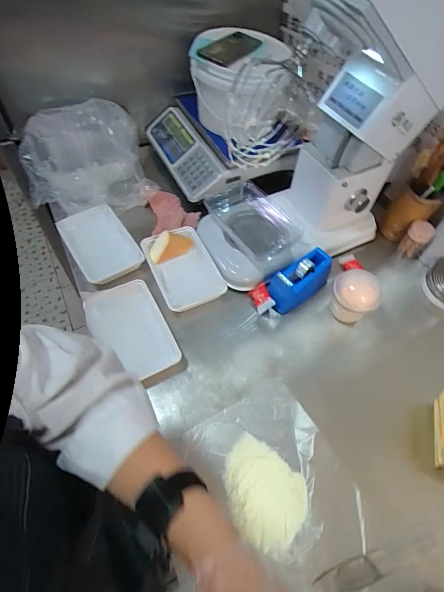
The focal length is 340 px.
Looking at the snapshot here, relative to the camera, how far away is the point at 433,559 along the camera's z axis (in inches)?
19.00

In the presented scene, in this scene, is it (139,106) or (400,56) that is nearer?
(400,56)

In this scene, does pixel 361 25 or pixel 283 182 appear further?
pixel 283 182

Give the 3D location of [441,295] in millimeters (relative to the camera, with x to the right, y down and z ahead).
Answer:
(483, -1, 743)

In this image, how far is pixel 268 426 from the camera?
1.902 ft

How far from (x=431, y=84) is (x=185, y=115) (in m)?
0.574

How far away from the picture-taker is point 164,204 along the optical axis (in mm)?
837

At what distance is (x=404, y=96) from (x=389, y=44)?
0.378 ft

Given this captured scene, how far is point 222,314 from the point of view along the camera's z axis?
0.707 metres

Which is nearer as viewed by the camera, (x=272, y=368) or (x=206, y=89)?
(x=272, y=368)

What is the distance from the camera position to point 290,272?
68.5 centimetres

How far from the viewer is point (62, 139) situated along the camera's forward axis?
0.739 metres

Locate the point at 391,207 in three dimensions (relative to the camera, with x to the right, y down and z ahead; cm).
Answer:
(41.2, -21.4, 81.9)

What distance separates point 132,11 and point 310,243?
0.814 metres

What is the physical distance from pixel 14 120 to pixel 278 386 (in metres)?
0.834

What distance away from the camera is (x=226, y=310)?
711 millimetres

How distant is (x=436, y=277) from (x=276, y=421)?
48.9cm

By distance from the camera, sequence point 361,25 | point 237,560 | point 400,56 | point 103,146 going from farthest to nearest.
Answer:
point 103,146, point 400,56, point 361,25, point 237,560

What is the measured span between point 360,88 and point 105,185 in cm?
57.1

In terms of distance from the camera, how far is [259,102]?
530mm

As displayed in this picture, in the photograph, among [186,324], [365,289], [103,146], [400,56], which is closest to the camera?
[400,56]

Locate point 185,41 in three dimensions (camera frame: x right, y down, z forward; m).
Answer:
(-0.096, -0.667, 0.885)

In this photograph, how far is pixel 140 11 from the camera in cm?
88.7
